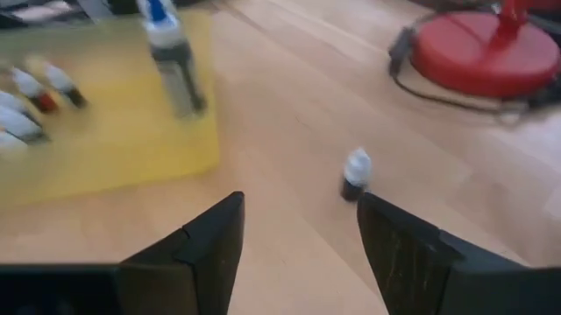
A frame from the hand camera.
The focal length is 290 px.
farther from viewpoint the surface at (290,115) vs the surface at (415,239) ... surface at (290,115)
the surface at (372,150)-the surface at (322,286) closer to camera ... surface at (322,286)
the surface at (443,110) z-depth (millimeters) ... 285
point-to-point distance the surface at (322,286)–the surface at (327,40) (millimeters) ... 320
